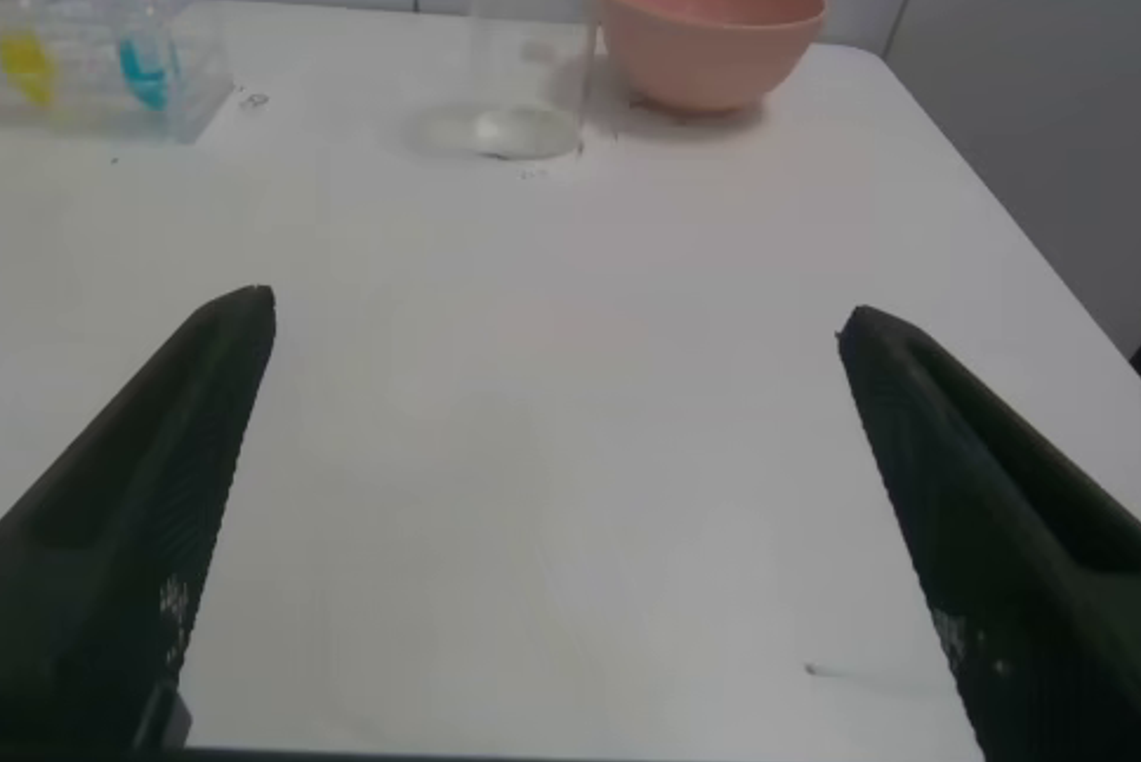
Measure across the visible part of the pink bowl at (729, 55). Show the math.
Physical span: about 12.5 cm
Opposite edges: (607, 35), (814, 35)
Apparent span = 814 - 607 = 207 px
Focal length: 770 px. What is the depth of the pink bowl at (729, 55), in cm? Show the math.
Distance from the camera = focal length * physical span / apparent span = 770 * 12.5 / 207 = 46.5 cm
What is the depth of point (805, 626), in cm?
24.1
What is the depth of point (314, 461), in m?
0.283
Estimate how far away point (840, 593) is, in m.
0.250
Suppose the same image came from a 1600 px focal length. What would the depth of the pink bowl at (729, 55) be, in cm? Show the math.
Distance from the camera = focal length * physical span / apparent span = 1600 * 12.5 / 207 = 96.6 cm
